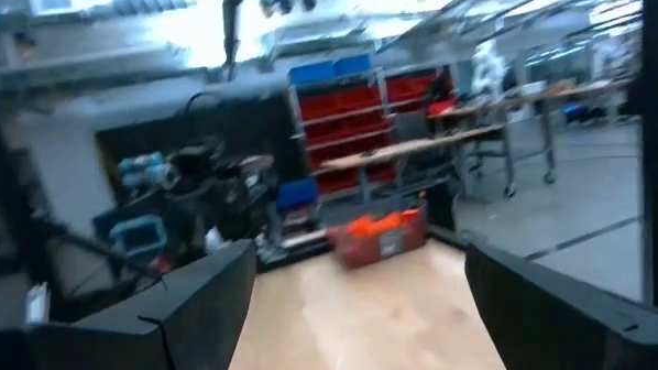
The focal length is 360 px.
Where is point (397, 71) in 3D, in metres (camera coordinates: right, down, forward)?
(0.979, -1.617, 5.064)

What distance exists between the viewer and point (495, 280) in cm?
9.0

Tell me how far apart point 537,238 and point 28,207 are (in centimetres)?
284.0

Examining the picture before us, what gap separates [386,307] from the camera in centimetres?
50.7

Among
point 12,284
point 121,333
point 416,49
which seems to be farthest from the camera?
point 416,49

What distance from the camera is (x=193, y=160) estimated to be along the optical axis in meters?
0.597

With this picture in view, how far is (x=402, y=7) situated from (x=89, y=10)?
3.749 m

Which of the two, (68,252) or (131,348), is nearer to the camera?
(131,348)

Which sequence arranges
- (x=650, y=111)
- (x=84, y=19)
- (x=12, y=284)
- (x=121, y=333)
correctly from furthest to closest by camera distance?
1. (x=84, y=19)
2. (x=650, y=111)
3. (x=12, y=284)
4. (x=121, y=333)

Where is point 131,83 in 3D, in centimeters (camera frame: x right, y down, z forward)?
(-241.3, -124.2, 433.8)

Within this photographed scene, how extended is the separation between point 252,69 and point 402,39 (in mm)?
2141

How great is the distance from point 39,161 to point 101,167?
63.0 cm

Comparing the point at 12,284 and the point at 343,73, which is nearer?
the point at 12,284

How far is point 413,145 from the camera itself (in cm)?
357.6

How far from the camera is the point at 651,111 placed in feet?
3.883

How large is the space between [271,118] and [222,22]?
1423mm

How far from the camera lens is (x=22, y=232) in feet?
2.046

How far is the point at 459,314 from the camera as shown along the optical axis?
45.1cm

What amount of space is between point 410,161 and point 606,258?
7.450ft

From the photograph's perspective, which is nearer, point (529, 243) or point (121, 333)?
point (121, 333)

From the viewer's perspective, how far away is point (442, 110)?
174.78 inches

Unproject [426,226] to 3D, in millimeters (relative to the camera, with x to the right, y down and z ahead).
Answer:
(193, 82, 700)

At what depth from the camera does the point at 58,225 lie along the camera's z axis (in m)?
0.645
